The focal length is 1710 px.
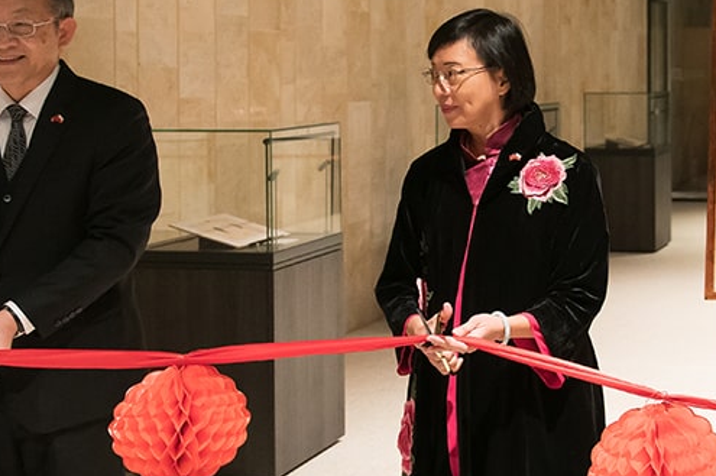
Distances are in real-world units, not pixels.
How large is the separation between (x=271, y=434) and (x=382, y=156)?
5.15 meters

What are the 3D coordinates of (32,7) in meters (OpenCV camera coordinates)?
(-0.69, -0.49, 3.69)

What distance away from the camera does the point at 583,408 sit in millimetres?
3613

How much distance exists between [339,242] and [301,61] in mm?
2872

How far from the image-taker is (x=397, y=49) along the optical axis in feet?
40.0

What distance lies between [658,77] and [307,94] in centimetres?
1210

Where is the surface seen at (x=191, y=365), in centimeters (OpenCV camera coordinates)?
(-34, 26, 348)

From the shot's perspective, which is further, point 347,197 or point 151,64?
point 347,197

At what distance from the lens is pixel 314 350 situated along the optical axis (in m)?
3.56

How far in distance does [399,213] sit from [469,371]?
433mm

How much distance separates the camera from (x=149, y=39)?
330 inches

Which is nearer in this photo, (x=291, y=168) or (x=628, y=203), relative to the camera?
(x=291, y=168)

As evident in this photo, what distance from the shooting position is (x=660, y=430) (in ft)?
10.5

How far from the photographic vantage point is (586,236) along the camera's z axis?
3.53m

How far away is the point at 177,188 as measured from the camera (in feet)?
23.3

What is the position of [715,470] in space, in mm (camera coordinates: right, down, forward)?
(669, 436, 3173)

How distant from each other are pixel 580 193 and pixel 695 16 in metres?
19.4

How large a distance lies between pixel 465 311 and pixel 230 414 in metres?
0.55

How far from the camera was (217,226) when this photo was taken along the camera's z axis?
23.3 feet

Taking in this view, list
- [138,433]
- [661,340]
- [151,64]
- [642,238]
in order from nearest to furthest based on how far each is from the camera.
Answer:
[138,433] < [151,64] < [661,340] < [642,238]

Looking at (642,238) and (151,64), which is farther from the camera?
(642,238)

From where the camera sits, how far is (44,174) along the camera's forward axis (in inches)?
147

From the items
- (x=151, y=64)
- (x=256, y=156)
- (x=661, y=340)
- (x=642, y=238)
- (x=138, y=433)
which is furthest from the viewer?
(x=642, y=238)
